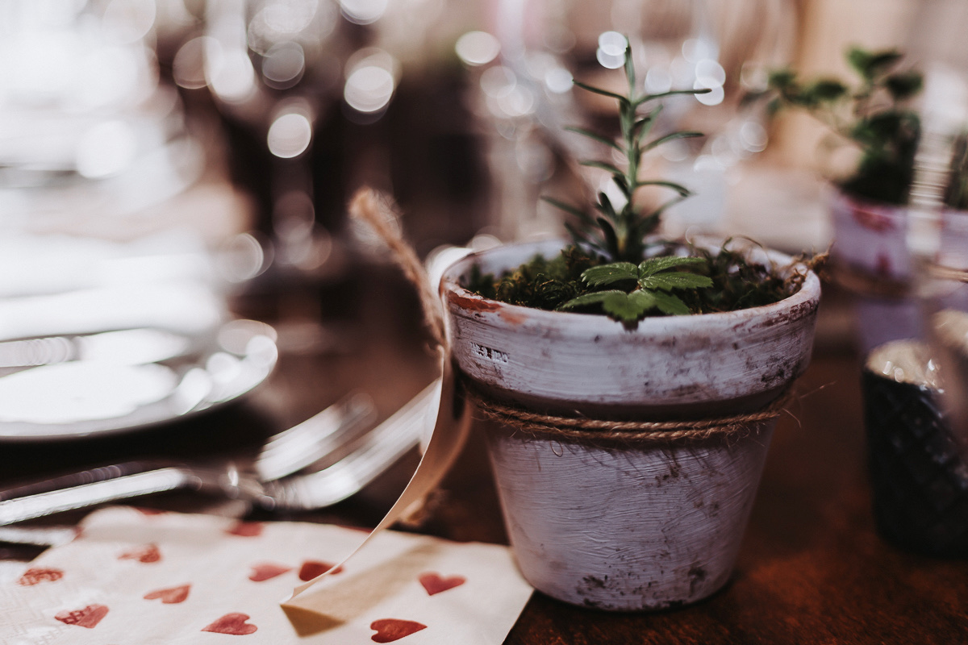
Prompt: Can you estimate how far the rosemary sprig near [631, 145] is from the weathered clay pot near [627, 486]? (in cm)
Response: 7.5

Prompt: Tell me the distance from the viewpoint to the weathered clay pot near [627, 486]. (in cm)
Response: 18.0

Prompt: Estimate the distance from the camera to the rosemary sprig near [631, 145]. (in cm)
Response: 20.5

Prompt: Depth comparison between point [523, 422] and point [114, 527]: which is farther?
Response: point [114, 527]

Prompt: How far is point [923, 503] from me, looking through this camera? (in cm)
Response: 20.8

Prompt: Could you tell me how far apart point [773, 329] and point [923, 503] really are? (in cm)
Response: 7.0

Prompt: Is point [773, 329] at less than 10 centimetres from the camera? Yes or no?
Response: No.

